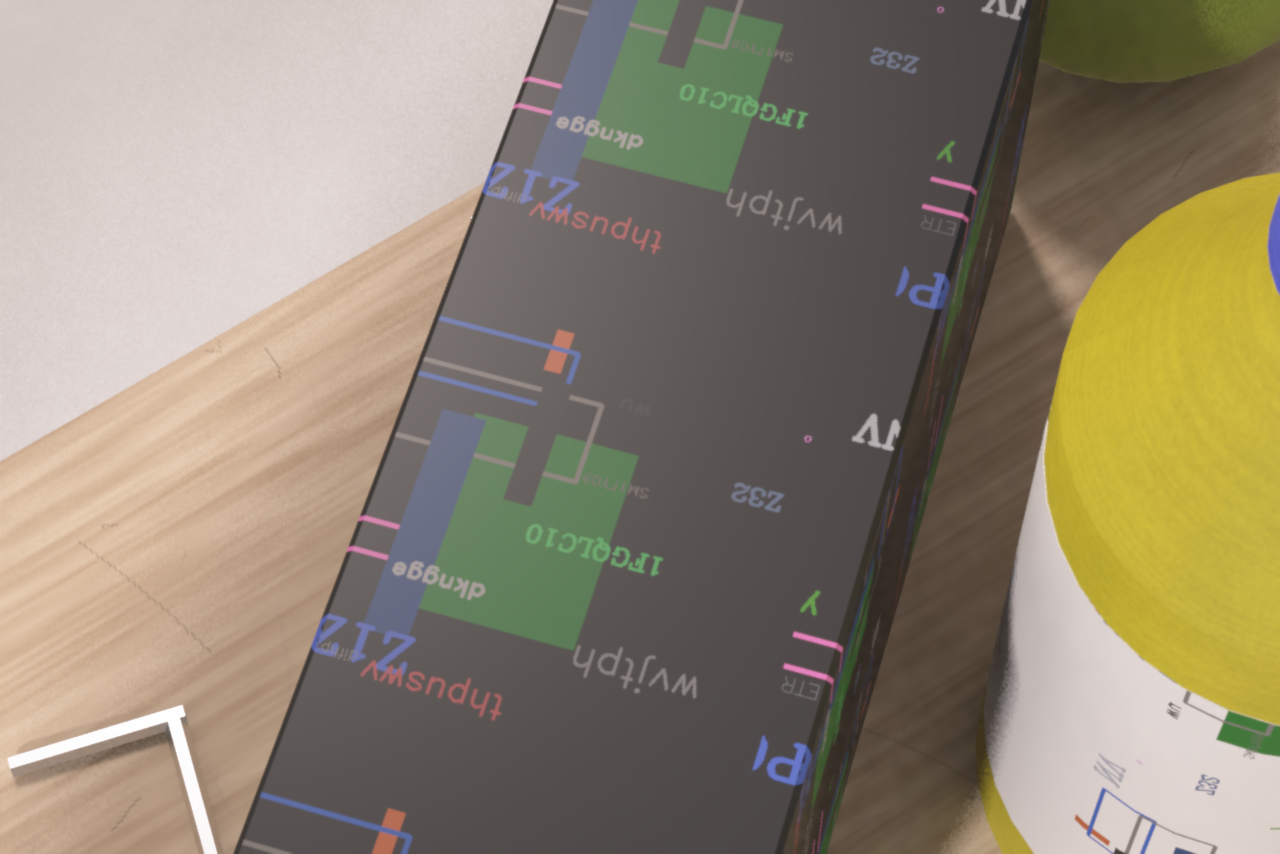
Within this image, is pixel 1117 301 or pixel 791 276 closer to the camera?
pixel 1117 301

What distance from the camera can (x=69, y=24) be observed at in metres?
0.53

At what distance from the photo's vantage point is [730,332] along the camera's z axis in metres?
0.39

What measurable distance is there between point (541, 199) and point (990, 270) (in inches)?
4.57

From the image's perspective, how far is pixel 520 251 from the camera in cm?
39.3

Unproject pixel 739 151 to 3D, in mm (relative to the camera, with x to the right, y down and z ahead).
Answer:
(13, -35, 399)

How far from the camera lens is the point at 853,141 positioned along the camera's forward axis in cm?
40.0

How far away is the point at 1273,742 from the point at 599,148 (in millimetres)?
112

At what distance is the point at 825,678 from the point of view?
367 mm

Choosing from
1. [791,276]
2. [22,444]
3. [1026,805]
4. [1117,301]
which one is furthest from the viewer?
[22,444]

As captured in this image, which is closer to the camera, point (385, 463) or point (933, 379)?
point (385, 463)

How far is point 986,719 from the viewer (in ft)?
1.47

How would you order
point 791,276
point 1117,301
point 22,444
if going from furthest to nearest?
point 22,444 → point 791,276 → point 1117,301

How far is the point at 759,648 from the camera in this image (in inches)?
14.50

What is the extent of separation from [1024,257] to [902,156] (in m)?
0.11

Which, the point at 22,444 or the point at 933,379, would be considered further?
the point at 22,444

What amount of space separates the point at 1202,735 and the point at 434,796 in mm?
92

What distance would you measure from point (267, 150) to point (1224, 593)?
0.22 metres

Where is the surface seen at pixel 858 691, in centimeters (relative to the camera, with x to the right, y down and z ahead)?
(3.0, 3.6, 42.9)

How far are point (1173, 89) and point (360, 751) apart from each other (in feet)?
0.71

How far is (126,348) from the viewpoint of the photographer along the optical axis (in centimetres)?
49.9

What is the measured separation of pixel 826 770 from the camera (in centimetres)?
40.2

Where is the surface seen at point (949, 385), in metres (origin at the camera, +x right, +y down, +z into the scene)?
(0.045, -0.006, 0.457)
